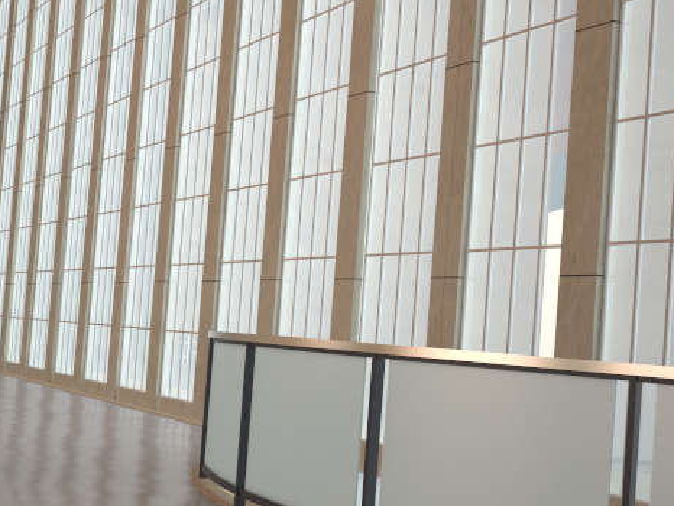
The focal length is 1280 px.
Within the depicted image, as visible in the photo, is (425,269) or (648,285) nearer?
(648,285)

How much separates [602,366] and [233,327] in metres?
19.9

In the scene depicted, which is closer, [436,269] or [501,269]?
[501,269]

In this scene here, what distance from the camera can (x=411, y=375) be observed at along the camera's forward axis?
10.6 m

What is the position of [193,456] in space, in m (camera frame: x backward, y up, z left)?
(-17.82, -2.85, 2.01)

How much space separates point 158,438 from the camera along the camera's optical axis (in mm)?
20073

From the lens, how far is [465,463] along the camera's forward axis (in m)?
10.1

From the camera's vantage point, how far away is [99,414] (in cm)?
2430

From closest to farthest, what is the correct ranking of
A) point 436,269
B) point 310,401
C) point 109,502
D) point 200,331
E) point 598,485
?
point 598,485 → point 310,401 → point 109,502 → point 436,269 → point 200,331

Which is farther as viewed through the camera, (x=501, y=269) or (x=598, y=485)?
(x=501, y=269)

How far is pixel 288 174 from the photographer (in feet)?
88.3

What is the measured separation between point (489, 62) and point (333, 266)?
5720 mm

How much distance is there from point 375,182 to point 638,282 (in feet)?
24.1

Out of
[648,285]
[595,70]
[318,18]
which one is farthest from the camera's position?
[318,18]

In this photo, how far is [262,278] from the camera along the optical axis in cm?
2734

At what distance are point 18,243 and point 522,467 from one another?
1563 inches

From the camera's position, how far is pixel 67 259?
41042mm

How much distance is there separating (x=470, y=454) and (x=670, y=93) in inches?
344

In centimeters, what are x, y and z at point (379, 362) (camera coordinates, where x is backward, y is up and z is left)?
(-1089, -92, -35)

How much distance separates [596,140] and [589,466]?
955 centimetres

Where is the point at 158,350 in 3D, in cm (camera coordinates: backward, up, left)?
(-3243, -250, 456)

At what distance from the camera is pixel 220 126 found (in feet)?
99.1

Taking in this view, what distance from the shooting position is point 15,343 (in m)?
46.0
